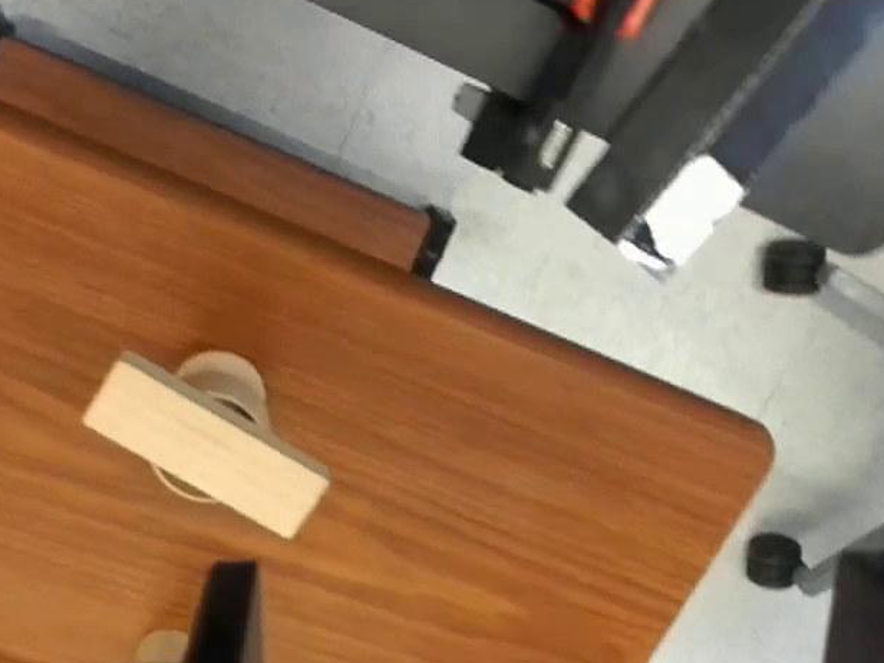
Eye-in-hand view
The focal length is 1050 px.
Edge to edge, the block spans 3.3 cm.
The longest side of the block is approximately 9.0 cm.
